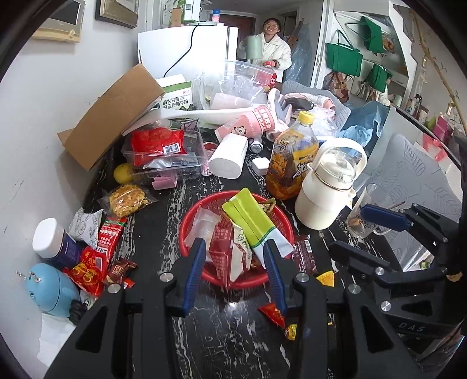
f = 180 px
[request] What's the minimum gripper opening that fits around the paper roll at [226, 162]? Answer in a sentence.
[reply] To grasp the paper roll at [226, 162], the gripper must open about 0.074 m.
